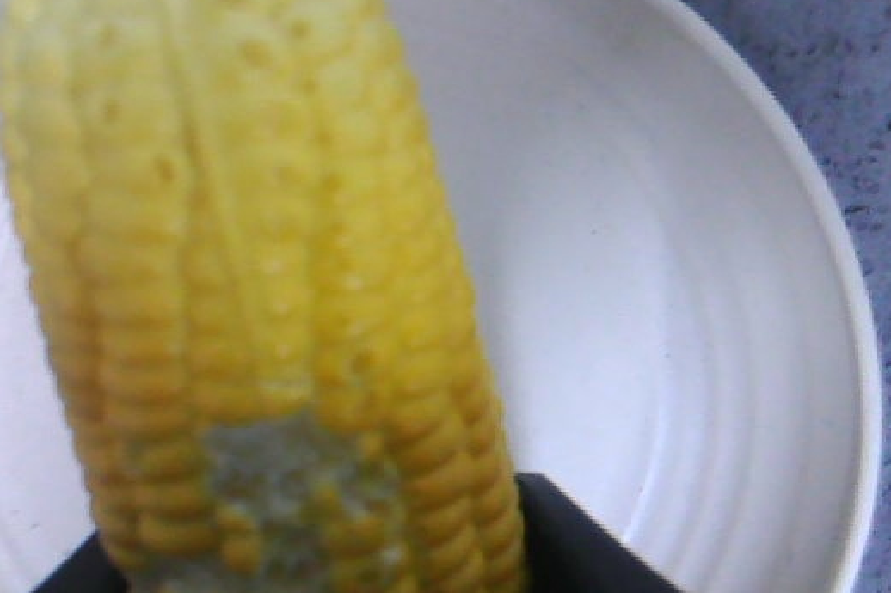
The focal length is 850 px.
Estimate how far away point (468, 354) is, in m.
0.09
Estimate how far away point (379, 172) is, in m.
0.08
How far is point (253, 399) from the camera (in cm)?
8.0
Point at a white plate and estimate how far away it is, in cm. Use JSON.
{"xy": [678, 324], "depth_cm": 16.0}
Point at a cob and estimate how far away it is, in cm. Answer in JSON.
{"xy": [250, 286], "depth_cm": 7.7}
